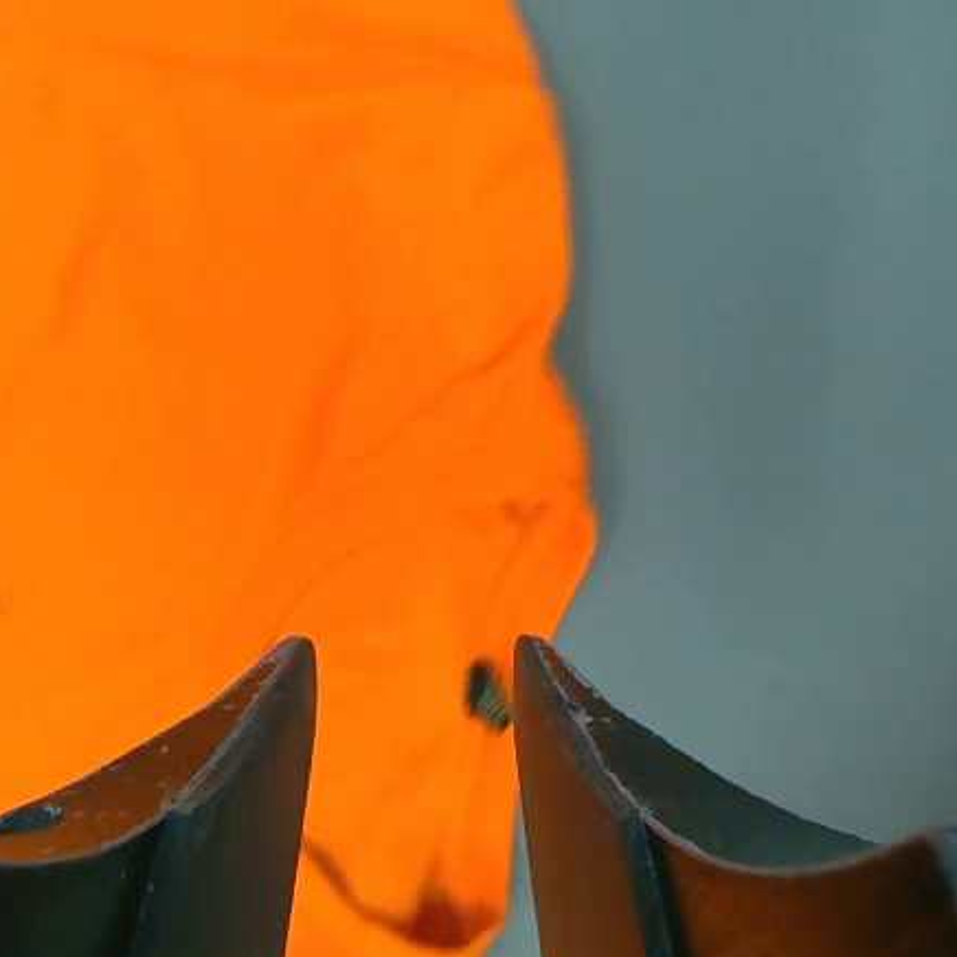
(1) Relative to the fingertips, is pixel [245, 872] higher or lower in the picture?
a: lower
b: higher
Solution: a
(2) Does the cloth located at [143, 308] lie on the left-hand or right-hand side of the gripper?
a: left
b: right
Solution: a
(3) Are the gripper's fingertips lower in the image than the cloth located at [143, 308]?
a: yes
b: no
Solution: a
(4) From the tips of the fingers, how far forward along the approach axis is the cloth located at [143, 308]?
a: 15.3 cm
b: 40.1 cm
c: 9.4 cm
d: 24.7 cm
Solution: a
